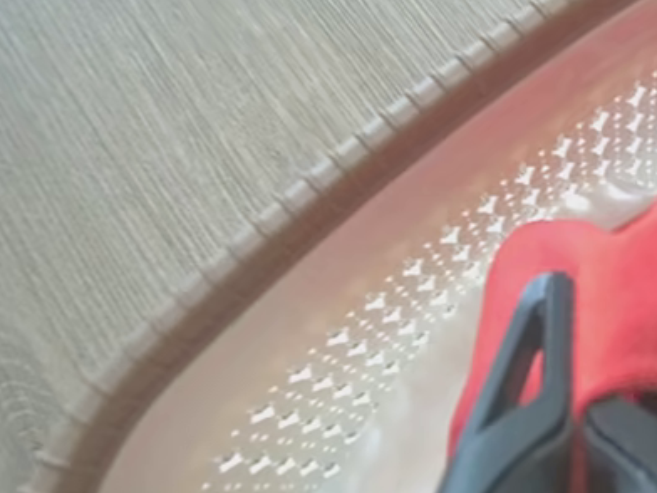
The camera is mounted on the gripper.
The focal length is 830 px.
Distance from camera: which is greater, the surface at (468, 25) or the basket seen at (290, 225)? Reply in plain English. When the surface at (468, 25) and the basket seen at (290, 225) are compared by camera distance, the farther is the surface at (468, 25).
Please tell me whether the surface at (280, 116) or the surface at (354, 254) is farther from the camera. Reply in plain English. Between the surface at (280, 116) and the surface at (354, 254), the more distant from the lens is the surface at (280, 116).
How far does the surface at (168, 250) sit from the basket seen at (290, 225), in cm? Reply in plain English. From the basket seen at (290, 225) to the surface at (168, 250) it is 19.2 centimeters.
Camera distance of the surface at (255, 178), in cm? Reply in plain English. Judging by eye, the surface at (255, 178) is 35.4 centimeters from the camera.
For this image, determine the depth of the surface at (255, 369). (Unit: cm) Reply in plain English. The z-distance from the camera to the surface at (255, 369) is 19.6 centimeters.
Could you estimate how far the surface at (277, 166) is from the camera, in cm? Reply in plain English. The z-distance from the camera to the surface at (277, 166) is 35.3 centimeters.
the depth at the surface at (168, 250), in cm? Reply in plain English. The surface at (168, 250) has a depth from the camera of 35.8 centimeters.
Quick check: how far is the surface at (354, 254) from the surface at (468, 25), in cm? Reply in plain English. Going straight from the surface at (354, 254) to the surface at (468, 25) covers 18.7 centimeters.
